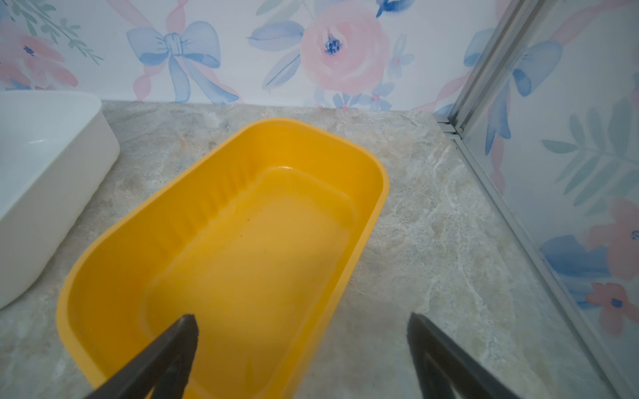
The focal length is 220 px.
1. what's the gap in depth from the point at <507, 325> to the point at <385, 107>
Around 23.1 centimeters.
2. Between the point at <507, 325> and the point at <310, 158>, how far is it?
Around 23.9 centimeters.
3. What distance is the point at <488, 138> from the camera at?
Around 37.9 centimeters.
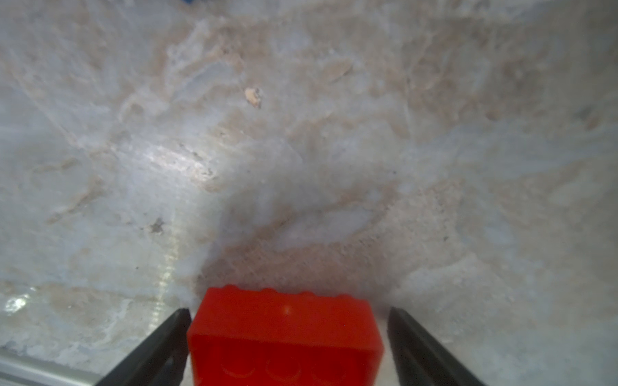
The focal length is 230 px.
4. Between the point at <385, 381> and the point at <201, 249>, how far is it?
Around 10.8 centimeters.
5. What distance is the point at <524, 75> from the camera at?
Around 7.1 centimeters.
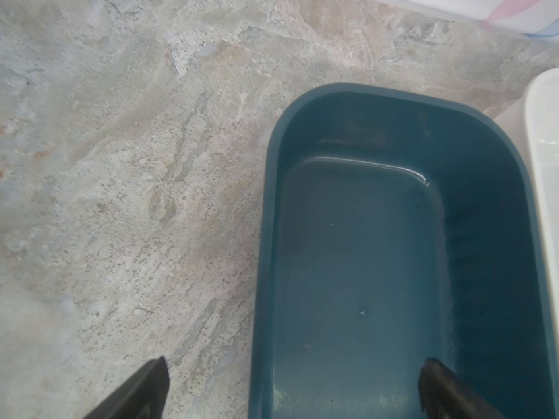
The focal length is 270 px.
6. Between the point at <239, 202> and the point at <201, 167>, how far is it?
Around 3.6 centimeters.
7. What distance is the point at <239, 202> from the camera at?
Around 19.9 centimeters.
